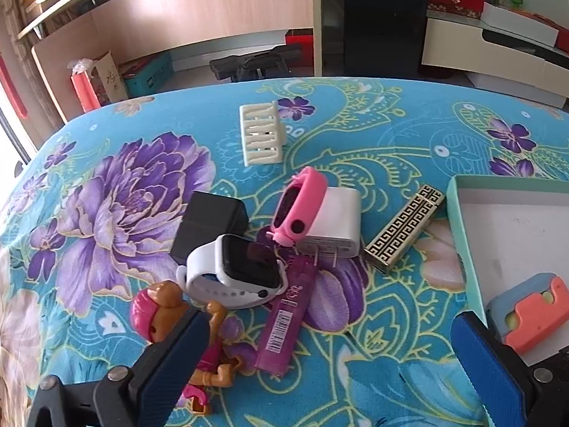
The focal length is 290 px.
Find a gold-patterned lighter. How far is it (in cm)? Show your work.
Pixel: (403, 228)
Edges: (393, 216), (417, 237)
Span in pixels = √((417 − 393)² + (237 − 216)²) = 32 px
Actual span ≈ 2.2 cm
Depth = focal length × actual span / span in pixels = 290 × 2.2 / 32 = 19.9 cm
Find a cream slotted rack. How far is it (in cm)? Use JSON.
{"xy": [260, 134], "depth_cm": 21.8}
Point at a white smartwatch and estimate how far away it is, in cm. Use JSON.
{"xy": [233, 271], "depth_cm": 14.3}
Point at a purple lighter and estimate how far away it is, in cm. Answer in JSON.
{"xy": [285, 319], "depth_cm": 16.5}
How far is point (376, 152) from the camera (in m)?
0.26
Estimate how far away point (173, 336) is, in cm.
8.2
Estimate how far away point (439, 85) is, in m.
0.33
